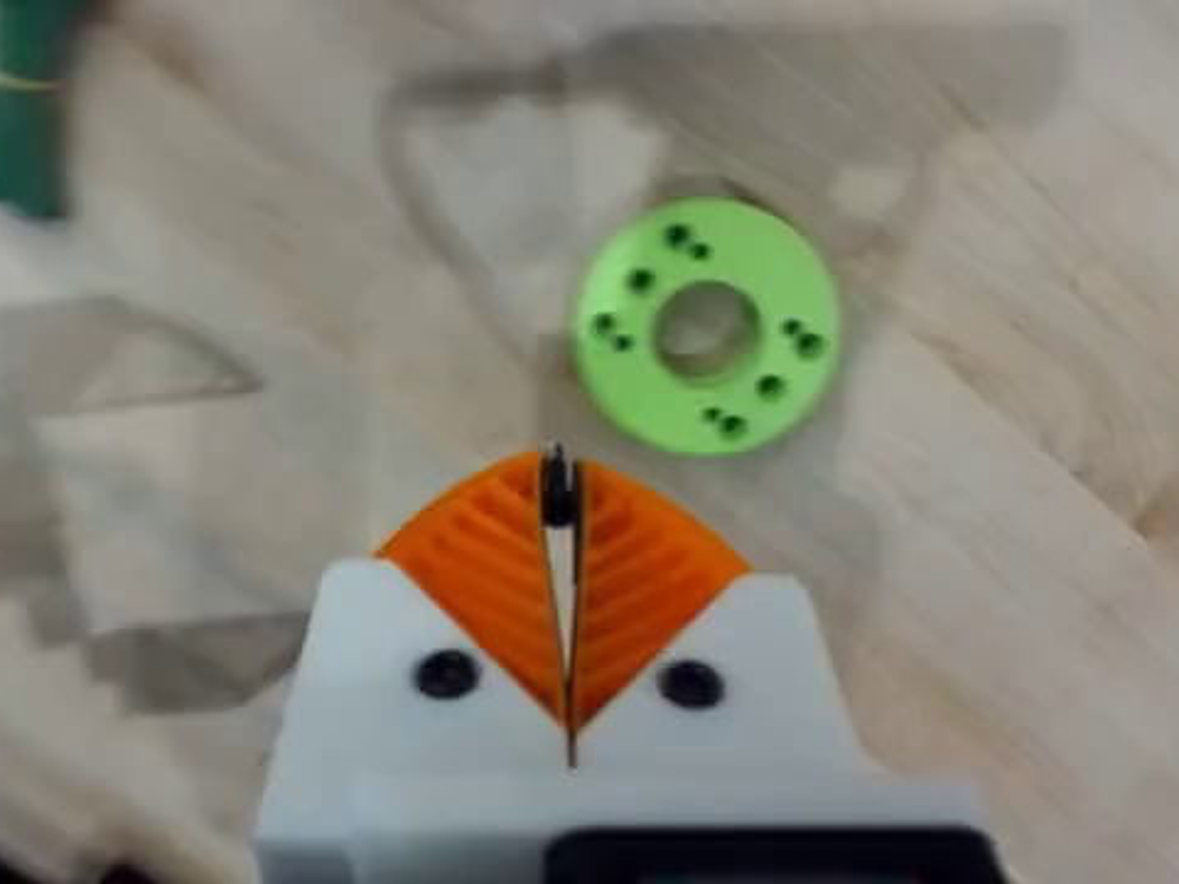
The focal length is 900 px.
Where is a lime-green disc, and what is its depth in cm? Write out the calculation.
Location: (703, 241)
Opposite edges: (573, 325), (838, 325)
Apparent span = 838 − 573 = 265 px
Actual span ≈ 8.6 cm
Distance from the camera = focal length × actual span / apparent span = 900 × 8.6 / 265 = 29.2 cm
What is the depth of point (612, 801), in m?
0.103
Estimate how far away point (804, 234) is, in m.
0.299
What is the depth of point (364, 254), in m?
0.309
